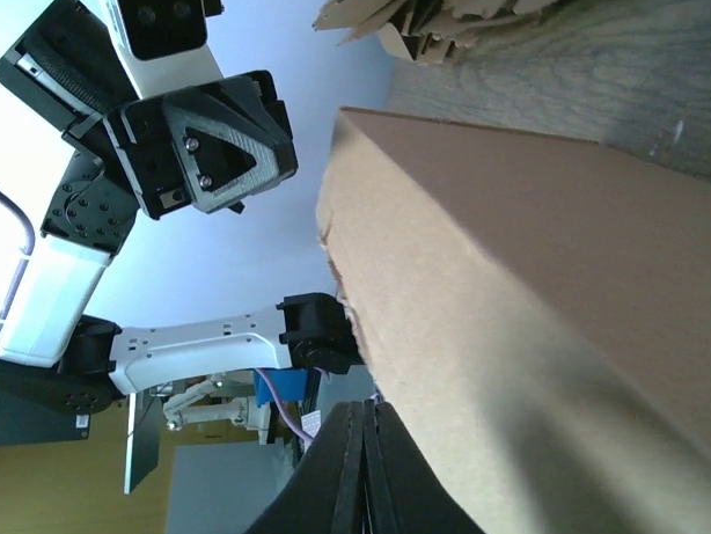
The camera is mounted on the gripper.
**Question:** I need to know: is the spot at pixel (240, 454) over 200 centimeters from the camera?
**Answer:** yep

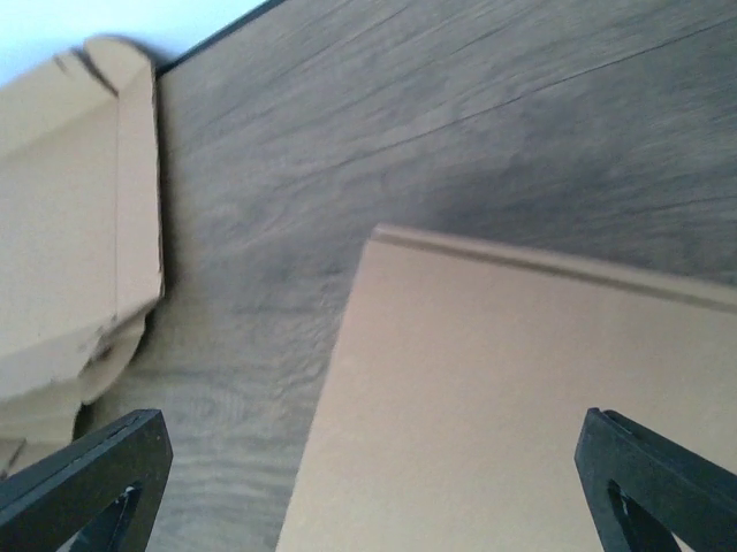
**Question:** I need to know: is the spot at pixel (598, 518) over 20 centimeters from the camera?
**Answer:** nope

